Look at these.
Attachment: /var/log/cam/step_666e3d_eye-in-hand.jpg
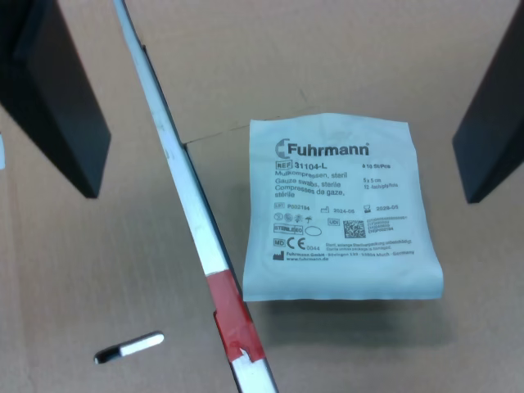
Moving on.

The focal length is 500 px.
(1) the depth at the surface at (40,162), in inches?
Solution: 10.2
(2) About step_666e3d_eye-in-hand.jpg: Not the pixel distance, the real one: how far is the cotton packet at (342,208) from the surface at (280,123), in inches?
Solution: 2.0
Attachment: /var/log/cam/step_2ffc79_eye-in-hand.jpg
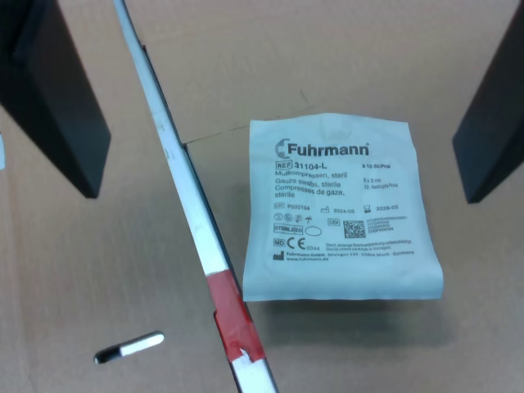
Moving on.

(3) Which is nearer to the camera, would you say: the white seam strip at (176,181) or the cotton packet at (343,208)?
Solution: cotton packet
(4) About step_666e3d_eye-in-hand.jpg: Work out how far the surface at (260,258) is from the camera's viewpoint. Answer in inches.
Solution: 7.6
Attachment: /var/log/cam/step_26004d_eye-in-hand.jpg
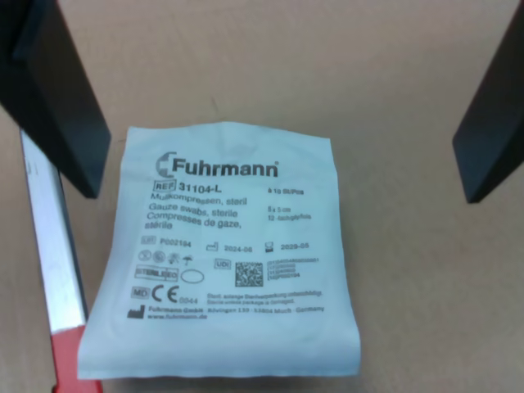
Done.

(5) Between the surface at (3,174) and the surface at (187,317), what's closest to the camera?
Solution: surface at (187,317)
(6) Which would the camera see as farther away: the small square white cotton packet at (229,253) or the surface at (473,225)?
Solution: surface at (473,225)
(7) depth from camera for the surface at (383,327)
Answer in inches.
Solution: 6.8
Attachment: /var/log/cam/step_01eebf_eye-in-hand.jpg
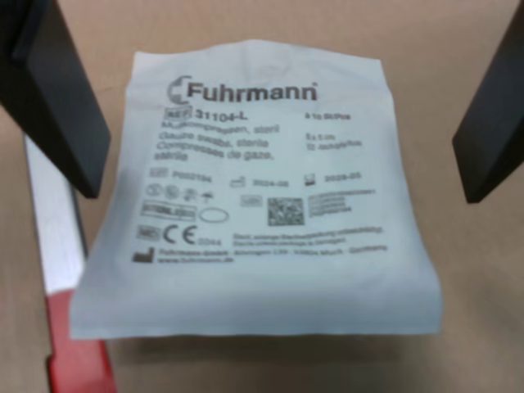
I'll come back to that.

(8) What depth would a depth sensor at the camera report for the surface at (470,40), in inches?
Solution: 8.3
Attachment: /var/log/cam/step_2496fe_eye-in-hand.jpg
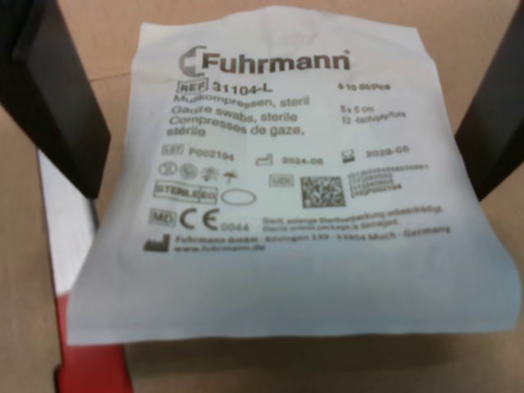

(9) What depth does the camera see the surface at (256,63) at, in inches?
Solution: 4.7
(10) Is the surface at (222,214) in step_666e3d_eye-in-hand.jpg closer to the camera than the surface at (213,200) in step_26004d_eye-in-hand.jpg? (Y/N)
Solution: N
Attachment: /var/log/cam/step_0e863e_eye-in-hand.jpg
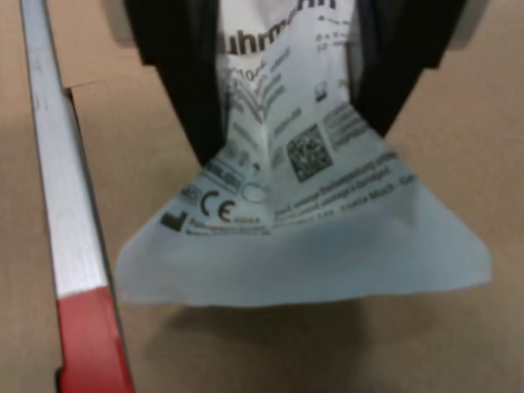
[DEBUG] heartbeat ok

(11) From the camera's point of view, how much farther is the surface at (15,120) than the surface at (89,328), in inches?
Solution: 1.7
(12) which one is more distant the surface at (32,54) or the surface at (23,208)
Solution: surface at (32,54)
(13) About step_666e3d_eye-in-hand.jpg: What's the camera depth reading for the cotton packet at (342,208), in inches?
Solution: 8.0
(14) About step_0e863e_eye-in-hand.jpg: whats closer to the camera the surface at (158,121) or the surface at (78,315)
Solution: surface at (78,315)
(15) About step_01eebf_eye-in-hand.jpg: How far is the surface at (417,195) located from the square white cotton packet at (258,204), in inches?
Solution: 2.6
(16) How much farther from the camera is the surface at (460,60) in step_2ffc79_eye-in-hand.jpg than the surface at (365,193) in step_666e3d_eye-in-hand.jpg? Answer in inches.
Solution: 3.5
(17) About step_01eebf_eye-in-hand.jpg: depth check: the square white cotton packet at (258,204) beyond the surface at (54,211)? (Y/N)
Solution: N
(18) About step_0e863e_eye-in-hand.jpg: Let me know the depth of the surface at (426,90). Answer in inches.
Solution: 6.5
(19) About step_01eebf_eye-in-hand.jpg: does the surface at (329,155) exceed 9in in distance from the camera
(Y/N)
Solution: N
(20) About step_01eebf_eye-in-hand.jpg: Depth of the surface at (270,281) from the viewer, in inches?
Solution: 4.0
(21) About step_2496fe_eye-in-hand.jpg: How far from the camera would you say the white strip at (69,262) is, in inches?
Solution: 4.8
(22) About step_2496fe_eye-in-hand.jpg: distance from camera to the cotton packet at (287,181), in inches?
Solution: 3.9
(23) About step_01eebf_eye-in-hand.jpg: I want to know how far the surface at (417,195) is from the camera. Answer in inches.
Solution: 6.2
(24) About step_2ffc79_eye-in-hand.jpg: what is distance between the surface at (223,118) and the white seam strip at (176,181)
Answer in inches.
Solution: 1.8
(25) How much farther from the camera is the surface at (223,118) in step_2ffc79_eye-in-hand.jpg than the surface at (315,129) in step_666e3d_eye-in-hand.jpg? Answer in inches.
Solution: 2.0
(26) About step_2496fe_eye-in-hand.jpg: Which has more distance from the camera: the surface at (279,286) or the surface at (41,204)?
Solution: surface at (41,204)
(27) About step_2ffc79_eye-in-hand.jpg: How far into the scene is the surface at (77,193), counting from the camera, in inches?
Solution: 9.7
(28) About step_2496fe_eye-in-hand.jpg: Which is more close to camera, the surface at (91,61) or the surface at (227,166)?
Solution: surface at (227,166)
